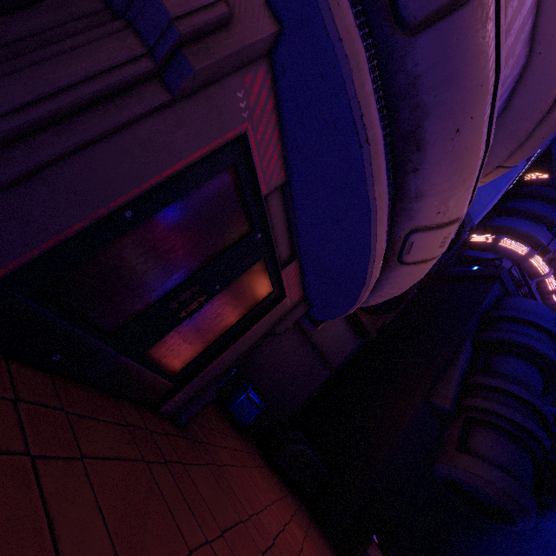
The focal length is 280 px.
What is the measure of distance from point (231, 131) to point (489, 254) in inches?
1074

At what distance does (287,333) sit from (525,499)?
8.32m

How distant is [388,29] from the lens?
191 centimetres

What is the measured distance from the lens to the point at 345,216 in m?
2.75

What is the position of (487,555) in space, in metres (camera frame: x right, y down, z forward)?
(8.81, 11.66, 11.68)

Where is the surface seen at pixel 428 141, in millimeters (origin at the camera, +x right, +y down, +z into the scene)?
(1236, -1122, 2279)

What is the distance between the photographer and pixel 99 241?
7.09 feet

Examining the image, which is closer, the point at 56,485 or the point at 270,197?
the point at 56,485

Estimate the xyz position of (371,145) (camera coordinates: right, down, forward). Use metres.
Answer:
(0.70, -0.99, 2.08)

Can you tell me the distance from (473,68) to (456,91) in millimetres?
162

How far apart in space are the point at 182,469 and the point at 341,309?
9.68 ft

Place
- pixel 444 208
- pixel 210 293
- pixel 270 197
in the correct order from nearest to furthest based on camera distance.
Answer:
pixel 444 208, pixel 270 197, pixel 210 293

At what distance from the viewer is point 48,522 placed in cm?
150

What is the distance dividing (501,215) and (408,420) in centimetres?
2521

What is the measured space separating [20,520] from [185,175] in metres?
2.35

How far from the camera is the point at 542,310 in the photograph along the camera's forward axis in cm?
1185

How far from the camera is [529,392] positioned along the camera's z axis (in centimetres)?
943

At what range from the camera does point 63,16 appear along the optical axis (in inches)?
63.6

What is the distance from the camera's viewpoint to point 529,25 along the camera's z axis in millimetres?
4102

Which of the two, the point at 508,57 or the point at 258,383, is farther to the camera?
the point at 258,383

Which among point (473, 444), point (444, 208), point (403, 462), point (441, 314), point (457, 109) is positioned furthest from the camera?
point (441, 314)

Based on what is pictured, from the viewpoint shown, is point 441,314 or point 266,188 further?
point 441,314

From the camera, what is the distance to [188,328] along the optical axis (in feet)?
11.7
